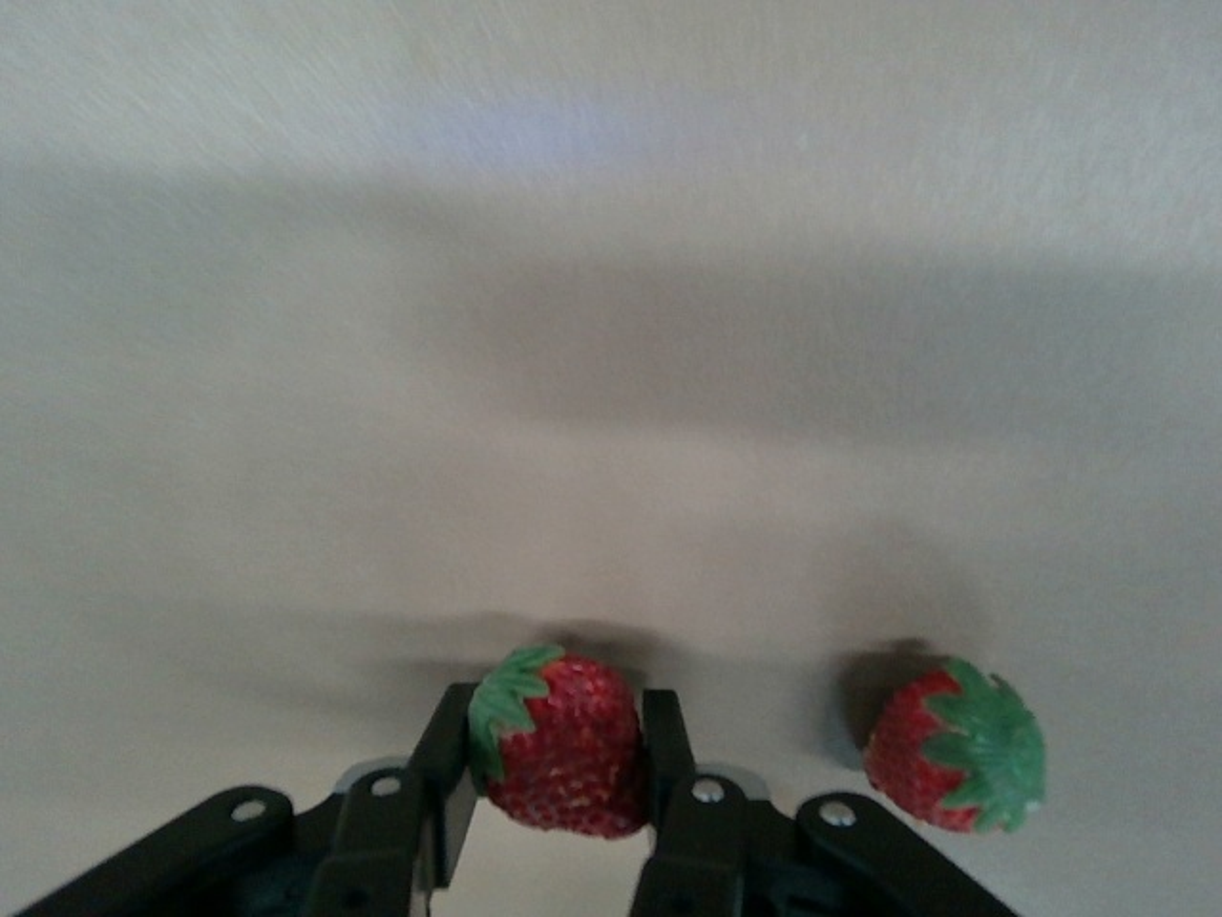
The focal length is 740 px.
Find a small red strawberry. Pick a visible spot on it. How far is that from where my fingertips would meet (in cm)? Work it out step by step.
Where the fingertips would meet: at (567, 730), depth ≈ 16.4 cm
Small red strawberry: at (957, 744), depth ≈ 13.7 cm
Forward = object depth - fingertip depth = 13.7 - 16.4 = -2.7 cm
Right of the fingertips ≈ 7.5 cm
Down from the fingertips ≈ -0.7 cm
Total distance = sqrt(forward^2 + right^2 + down^2) = sqrt((-2.7)^2 + 7.5^2 + (-0.7)^2) = 8.0 cm
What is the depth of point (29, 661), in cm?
15.9
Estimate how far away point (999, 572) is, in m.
0.151
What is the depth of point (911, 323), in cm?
13.4
